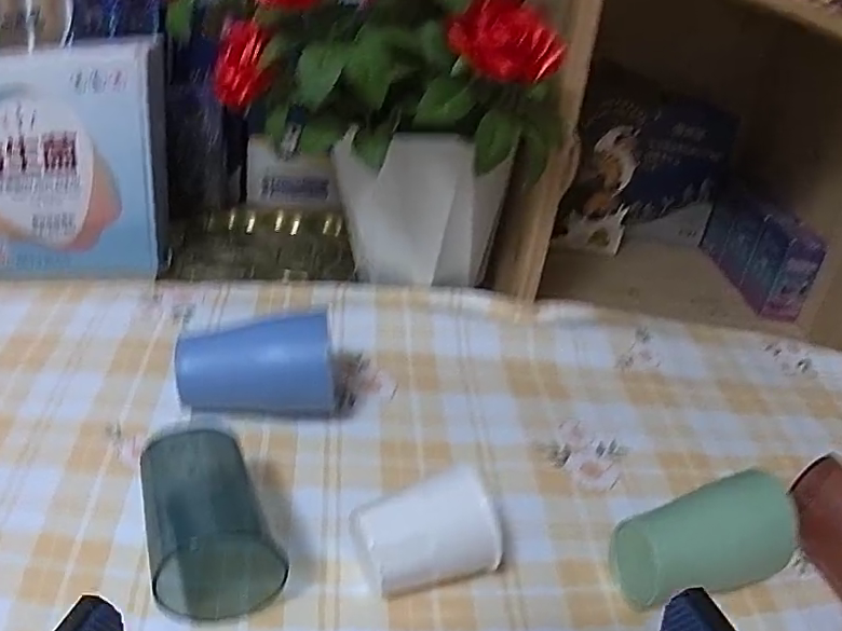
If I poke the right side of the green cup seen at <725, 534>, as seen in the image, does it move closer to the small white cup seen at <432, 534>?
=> yes
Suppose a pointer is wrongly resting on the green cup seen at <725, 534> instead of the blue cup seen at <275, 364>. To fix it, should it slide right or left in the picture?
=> left
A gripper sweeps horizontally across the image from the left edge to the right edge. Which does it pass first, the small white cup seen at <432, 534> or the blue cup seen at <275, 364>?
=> the blue cup
